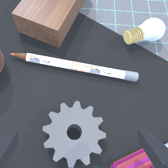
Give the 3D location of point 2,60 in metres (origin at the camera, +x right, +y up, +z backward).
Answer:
(-0.081, 0.023, -0.174)

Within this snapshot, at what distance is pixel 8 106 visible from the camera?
0.587 feet

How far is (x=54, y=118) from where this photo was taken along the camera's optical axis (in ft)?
0.52

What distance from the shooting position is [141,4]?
0.25 meters

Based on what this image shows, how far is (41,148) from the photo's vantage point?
168 millimetres

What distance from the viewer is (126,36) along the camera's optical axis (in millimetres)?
206

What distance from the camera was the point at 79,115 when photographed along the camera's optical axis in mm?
162

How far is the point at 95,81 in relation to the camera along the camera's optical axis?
0.20 meters

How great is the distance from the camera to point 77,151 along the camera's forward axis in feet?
0.50

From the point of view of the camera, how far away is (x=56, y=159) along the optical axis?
0.484 feet
